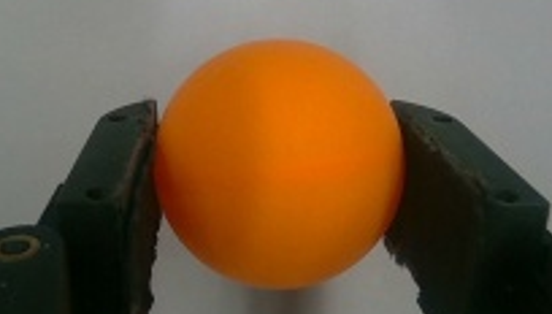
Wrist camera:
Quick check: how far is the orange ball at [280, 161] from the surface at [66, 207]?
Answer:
roughly 26 mm
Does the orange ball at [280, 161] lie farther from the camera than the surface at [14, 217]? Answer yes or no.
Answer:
no
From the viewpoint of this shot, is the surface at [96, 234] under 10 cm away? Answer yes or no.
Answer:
yes
